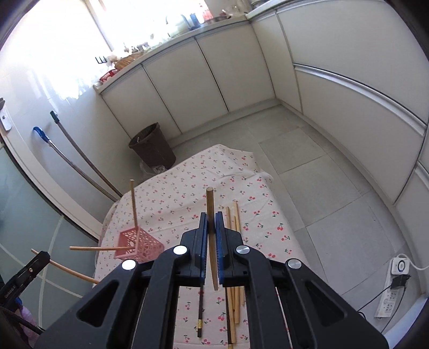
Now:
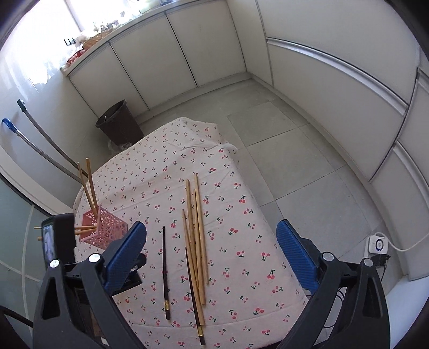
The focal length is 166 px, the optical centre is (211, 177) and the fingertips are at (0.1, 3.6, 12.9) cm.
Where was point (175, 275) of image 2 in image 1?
[211, 296]
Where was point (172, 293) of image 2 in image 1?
[207, 312]
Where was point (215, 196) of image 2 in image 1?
[254, 223]
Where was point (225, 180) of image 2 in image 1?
[264, 208]
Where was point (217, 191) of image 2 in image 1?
[256, 219]
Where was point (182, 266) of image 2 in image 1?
[219, 288]
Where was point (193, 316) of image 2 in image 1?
[225, 335]
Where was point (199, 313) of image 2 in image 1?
[232, 332]
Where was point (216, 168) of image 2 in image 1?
[255, 196]
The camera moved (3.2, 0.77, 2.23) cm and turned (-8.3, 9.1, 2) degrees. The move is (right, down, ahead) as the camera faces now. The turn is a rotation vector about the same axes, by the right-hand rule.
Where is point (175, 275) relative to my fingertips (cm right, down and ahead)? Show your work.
In image 1: (211, 296)
Lens distortion: too large to triangulate
Depth ≈ 26.7 cm
Right of the camera ≈ -6.9 cm
Down from the camera ≈ 18.5 cm
Offset = (right, down, depth) - fingertips = (-6.9, 18.5, 26.7) - (0.1, 3.6, 12.9) = (-7.0, 14.9, 13.8) cm
Between the fingers? no
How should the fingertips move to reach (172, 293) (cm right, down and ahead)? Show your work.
In image 1: (207, 312)
Lens distortion: too large to triangulate
Depth ≈ 24.8 cm
Right of the camera ≈ -7.3 cm
Down from the camera ≈ 21.5 cm
Offset = (right, down, depth) - fingertips = (-7.3, 21.5, 24.8) - (0.1, 3.6, 12.9) = (-7.4, 17.9, 11.9) cm
Between the fingers? no
